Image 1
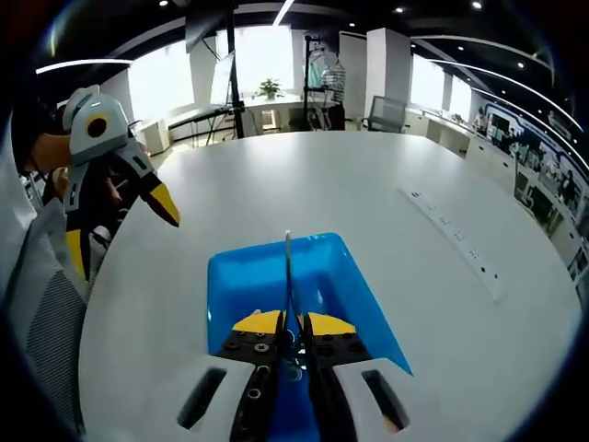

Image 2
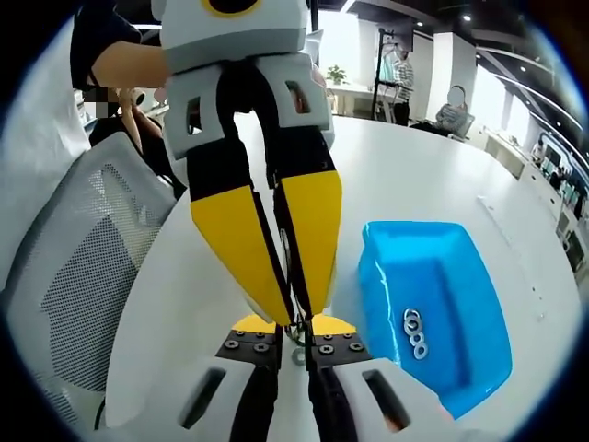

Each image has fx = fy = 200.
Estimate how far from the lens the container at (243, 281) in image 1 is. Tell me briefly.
Estimated at 18.1 centimeters.

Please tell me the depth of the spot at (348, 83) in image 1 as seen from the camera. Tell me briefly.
322.4 centimeters.

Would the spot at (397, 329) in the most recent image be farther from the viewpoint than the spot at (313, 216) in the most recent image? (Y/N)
Y

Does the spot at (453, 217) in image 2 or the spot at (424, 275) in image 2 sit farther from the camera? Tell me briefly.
It's the spot at (453, 217) in image 2.

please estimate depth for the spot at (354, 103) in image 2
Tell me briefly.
226.2 centimeters from the camera.

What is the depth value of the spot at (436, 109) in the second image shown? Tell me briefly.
About 261.7 centimeters.

